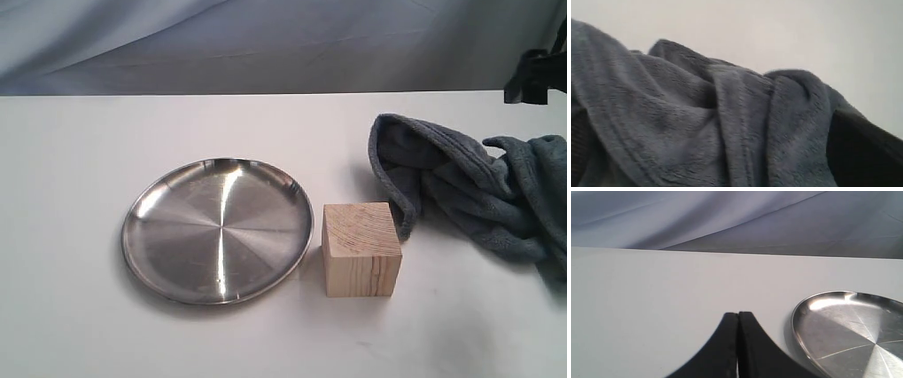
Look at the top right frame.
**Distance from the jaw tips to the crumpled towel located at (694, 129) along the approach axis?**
10.4cm

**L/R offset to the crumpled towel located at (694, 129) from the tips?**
0.9cm to the left

